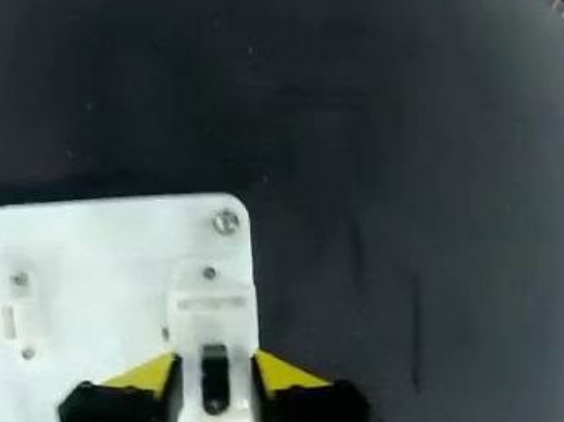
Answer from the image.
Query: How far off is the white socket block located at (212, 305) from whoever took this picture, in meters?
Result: 0.11
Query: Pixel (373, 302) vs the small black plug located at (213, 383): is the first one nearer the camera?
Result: no
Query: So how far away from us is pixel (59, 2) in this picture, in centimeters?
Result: 13
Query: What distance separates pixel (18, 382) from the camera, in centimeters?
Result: 10
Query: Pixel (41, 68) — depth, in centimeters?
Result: 13
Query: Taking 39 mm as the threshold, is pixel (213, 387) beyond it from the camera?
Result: yes
